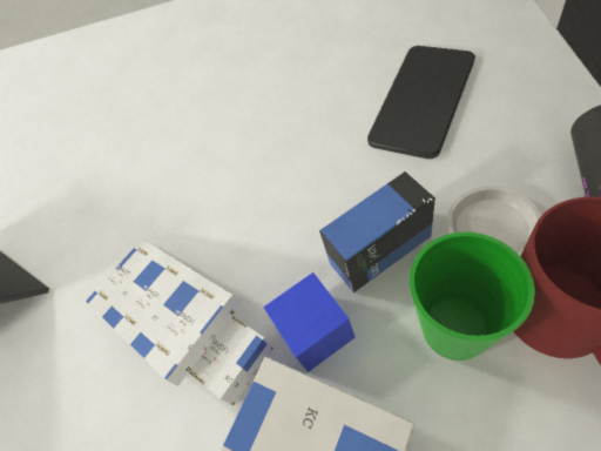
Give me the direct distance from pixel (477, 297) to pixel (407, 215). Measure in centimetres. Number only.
8.0
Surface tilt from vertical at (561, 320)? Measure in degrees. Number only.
1
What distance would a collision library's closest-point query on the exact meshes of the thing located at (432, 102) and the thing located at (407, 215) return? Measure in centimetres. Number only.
6.3
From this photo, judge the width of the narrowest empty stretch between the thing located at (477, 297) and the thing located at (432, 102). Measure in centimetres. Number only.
13.9
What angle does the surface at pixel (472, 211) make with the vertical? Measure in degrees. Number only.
89
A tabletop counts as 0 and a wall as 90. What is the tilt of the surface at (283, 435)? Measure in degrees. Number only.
0
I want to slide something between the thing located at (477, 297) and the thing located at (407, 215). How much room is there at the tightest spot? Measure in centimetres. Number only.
3.9
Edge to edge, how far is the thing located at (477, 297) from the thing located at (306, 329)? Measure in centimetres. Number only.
4.6
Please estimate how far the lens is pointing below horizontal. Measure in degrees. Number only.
57
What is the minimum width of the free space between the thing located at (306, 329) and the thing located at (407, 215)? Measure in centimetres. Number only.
2.1
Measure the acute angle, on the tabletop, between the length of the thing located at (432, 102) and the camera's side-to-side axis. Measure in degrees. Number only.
65
